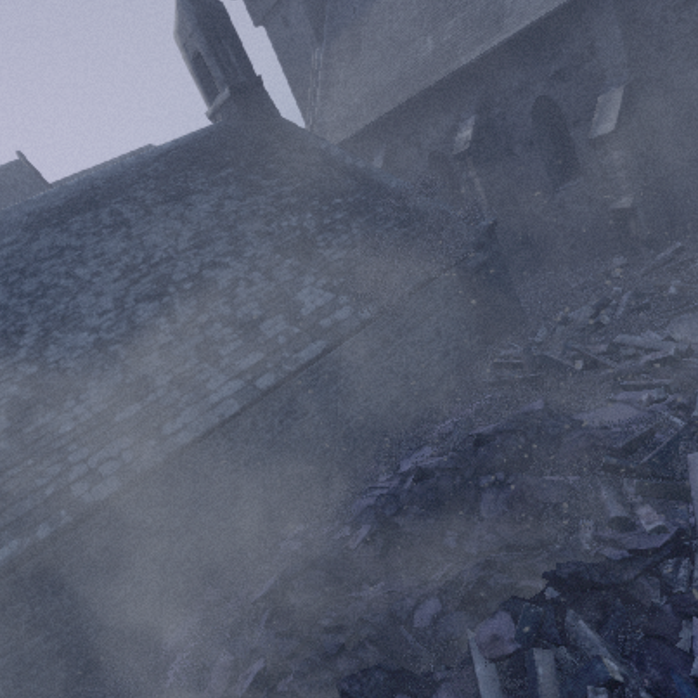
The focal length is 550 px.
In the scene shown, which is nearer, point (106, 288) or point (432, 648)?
point (432, 648)

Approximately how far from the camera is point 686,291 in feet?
43.6

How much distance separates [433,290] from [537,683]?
993 centimetres

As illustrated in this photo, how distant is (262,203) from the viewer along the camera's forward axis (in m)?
15.3

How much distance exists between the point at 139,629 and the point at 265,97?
15.5 metres

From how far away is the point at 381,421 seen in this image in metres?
13.1

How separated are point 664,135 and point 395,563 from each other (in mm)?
13323

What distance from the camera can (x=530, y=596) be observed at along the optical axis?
6.67 meters

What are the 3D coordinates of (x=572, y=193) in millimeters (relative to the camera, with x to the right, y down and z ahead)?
(6540, -4561, 17380)

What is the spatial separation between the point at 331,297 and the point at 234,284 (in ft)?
7.63

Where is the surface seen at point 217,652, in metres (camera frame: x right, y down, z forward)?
(-2.15, 4.93, 8.57)

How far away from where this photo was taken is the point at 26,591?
8.67m

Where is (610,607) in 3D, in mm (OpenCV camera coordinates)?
(2907, 2906, 6309)

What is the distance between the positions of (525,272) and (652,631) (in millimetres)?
14395

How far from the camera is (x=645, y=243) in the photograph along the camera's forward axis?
49.9ft

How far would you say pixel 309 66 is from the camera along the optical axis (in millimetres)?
25954

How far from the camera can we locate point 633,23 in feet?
48.0

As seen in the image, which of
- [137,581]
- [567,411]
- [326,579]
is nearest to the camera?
[326,579]

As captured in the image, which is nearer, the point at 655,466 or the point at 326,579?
the point at 655,466

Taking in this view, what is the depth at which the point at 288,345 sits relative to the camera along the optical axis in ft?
39.5

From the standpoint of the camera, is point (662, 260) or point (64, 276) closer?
point (64, 276)

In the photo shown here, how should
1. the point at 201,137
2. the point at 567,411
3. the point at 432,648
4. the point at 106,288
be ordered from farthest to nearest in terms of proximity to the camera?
1. the point at 201,137
2. the point at 106,288
3. the point at 567,411
4. the point at 432,648

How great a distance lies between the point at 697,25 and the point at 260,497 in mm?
14444
